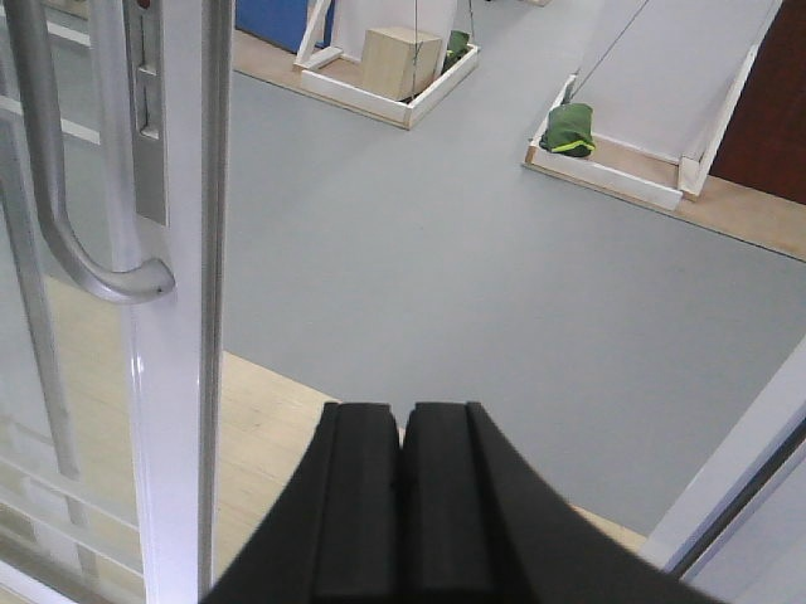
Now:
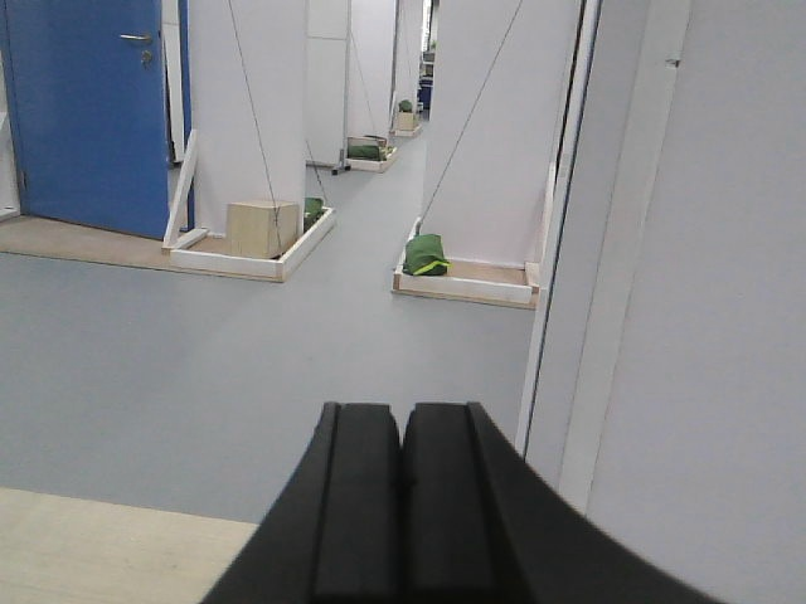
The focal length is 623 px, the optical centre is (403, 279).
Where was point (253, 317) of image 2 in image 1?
[372, 167]
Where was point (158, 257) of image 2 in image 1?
[288, 74]
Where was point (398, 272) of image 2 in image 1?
[534, 144]
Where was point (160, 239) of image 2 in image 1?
[294, 53]
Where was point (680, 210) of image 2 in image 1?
out of view
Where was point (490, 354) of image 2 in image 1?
[614, 264]
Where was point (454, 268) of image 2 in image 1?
[597, 151]
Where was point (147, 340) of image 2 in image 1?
[266, 171]
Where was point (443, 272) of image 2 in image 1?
[585, 155]
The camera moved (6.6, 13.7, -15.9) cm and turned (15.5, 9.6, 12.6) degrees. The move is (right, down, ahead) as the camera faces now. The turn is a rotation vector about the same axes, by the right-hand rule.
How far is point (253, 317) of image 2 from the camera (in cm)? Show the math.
In image 1: (372, 167)
Lens distortion: small
Corrected for the turn = (372, 167) rotated by (-15.5, -9.6, -12.6) degrees = (261, 357)
Shift in y = 357 − 317 = 40 px
Pixels from centre = 357 − 279 = 78 px
Depth = (focal length × move down − pixels from centre × move ahead) / shift = (623 × 13.7 − 78 × (-15.9)) / 40 = (8535.1 − (-1240.2)) / 40 = 9775.3 / 40 = 244.4 cm
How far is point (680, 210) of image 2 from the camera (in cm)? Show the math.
In image 1: out of view, so can't triangulate
Depth by eye ≈ 47.9 cm
